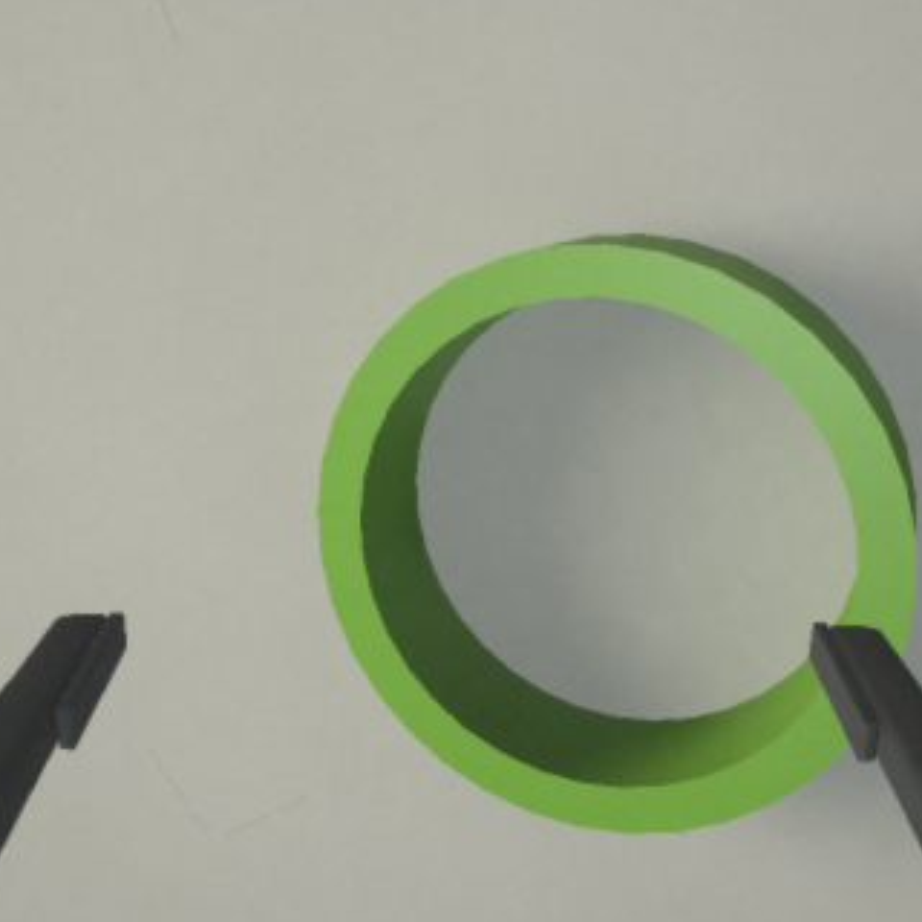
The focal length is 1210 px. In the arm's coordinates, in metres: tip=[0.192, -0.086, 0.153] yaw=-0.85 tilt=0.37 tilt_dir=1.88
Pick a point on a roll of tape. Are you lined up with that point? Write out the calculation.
Roll of tape: pixel (497, 701)
Going straight down, the gripper lands at: (632, 455)
Error right in the picture ≈ -0.019 m
Error up in the picture ≈ -0.042 m
Picture right, in the arm's axes = (cos(yaw), sin(yaw)) = (cos(-0.85), sin(-0.85)) = (0.660, -0.751)
Picture up, in the arm's axes = (-sin(yaw), cos(yaw)) = (0.751, 0.660)
Move = error right * picture right + error up * picture up = -0.019 * (0.660, -0.751) + (-0.042) * (0.751, 0.660) = (-0.044, -0.013) m
Goal = tip + move = (0.192, -0.086) + (-0.044, -0.013) = (0.148, -0.099) m
Distance to move = sqrt((-0.044)^2 + (-0.013)^2) = 0.046 m
Lined up (within 0.02 m)? 0.046 >= 0.02, so no
